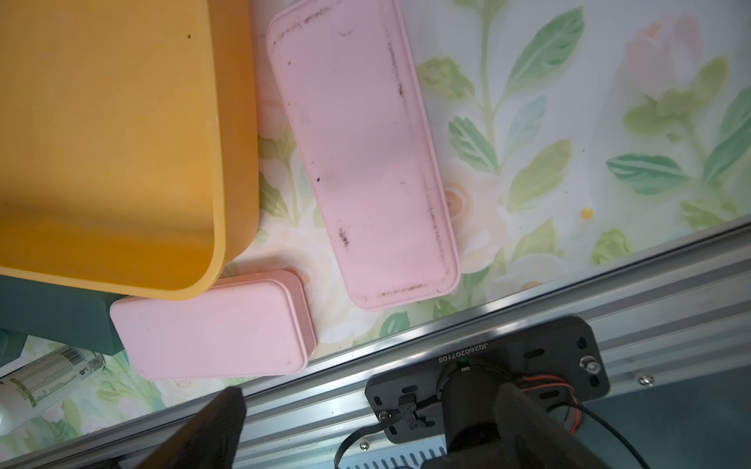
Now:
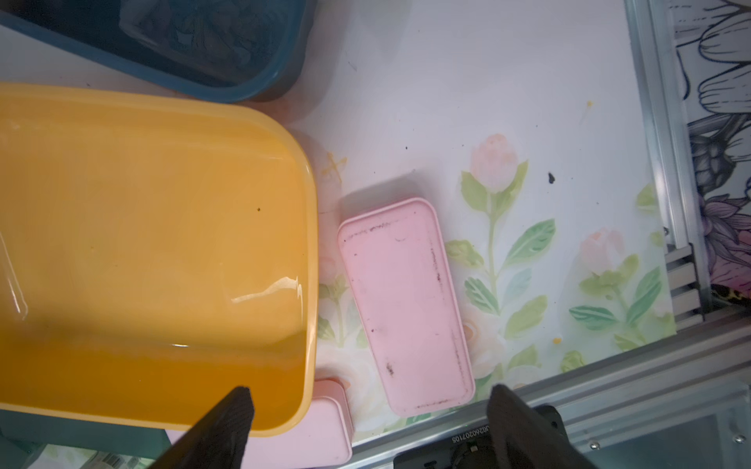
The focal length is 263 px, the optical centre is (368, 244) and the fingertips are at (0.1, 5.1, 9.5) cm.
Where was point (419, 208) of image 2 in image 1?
out of view
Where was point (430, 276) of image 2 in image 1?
[389, 88]
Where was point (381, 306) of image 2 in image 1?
[327, 142]
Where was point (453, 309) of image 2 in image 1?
[425, 143]
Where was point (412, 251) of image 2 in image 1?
[362, 51]
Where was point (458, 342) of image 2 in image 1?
[432, 194]
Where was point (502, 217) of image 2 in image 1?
[501, 13]
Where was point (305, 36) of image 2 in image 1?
out of view
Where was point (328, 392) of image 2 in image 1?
[276, 276]
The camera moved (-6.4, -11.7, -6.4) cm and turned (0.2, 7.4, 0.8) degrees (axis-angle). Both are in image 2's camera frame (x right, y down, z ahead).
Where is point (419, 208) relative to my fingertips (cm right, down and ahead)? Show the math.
Match in image 1: out of view, so can't triangulate
Depth ≈ 21.5 cm
Right of the camera ≈ 4.2 cm
Down from the camera ≈ -2.7 cm
From the fingertips = (right, down, depth) − fingertips = (4.2, -2.7, 21.5) − (0.1, 5.1, 9.5) = (4.1, -7.8, 12.0) cm
Between the fingers? no
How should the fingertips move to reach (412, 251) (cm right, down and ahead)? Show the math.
Match in image 1: (362, 51)
Lens distortion: small
Corrected for the turn = (362, 51) rotated by (-0.2, -7.4, -0.8) degrees = (325, 50)
Parallax in y = 50 − 251 = -201 px
Pixels from centre = 50 − 244 = -194 px
Depth = (focal length × move down − pixels from centre × move ahead) / parallax = (263 × (-11.7) − (-194) × (-6.4)) / (-201) = (-3077.1 − 1241.6) / (-201) = -4318.7 / (-201) = 21.5 cm
Right of the camera = (x − centre x) × depth / focal length = (412 − 368) × 21.5 / 263 = 3.6 cm
Down from the camera = (y − centre y) × depth / focal length = (251 − 244) × 21.5 / 263 = 0.6 cm
From the fingertips = (right, down, depth) − fingertips = (3.6, 0.6, 21.5) − (0.1, 5.1, 9.5) = (3.5, -4.5, 12.0) cm
Between the fingers? no
